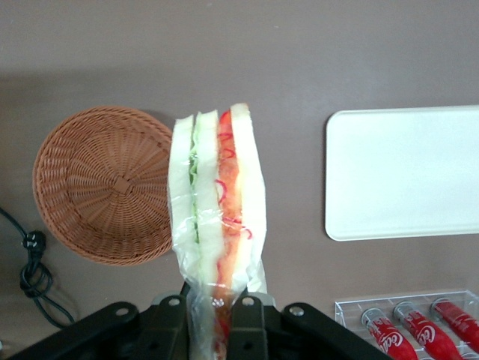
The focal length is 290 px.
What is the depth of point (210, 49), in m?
0.536
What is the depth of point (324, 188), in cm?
59.2
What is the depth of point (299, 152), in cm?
57.7
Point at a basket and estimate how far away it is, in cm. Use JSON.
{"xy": [100, 169], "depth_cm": 55.0}
